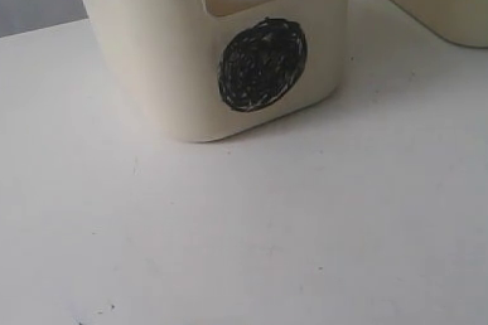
[request] Before I do anything, I need to know how wide the black scribbled circle at column 262, row 62 is.
A) 6.9cm
B) 12.3cm
C) 22.0cm
D) 39.5cm
[reply] A
[request] If I drew a straight line from the circle bin at column 221, row 27 to the black scribbled circle at column 262, row 62, how long would it be?
A) 2.4cm
B) 4.6cm
C) 1.2cm
[reply] B
